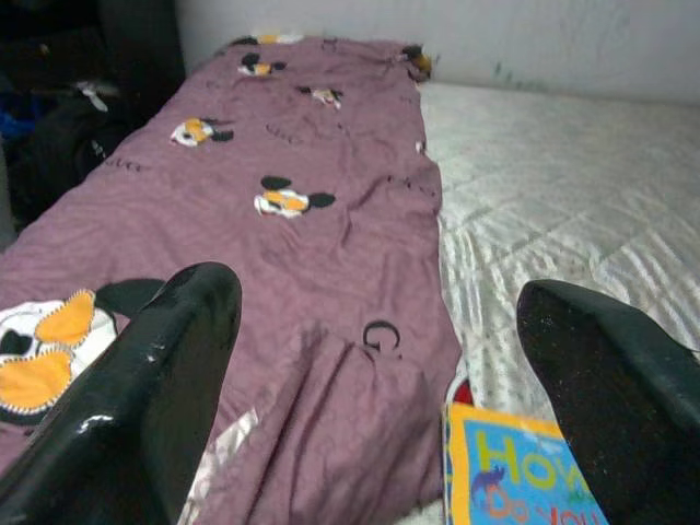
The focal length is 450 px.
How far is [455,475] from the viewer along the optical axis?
1.292 ft

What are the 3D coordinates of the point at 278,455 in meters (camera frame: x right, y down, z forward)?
(-0.054, 0.145, 0.331)

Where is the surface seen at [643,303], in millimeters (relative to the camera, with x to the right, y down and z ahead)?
(406, 58, 612)

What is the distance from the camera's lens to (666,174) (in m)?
0.948

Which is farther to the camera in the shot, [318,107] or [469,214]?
[318,107]

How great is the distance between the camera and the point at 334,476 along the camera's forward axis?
33.3cm

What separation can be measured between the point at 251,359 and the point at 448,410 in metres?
0.211

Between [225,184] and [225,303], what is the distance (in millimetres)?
715

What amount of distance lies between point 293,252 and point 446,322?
23.5cm

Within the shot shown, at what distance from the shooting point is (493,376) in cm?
50.2

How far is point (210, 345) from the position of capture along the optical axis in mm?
83

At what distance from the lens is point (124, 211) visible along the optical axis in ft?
2.268

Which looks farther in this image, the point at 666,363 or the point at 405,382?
the point at 405,382

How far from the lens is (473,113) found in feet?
3.819

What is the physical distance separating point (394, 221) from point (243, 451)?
0.449m

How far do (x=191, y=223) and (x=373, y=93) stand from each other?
0.677 metres

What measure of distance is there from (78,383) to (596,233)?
0.824 meters

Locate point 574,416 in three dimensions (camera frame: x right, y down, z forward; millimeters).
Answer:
(40, 28, 80)

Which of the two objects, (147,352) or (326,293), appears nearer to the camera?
(147,352)

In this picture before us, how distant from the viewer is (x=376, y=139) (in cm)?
93.3

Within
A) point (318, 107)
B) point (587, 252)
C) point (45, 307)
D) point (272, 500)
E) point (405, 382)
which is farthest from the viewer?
point (318, 107)

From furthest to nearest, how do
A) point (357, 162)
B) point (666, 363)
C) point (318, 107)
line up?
point (318, 107) > point (357, 162) > point (666, 363)

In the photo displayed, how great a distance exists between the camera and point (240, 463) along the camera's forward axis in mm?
314
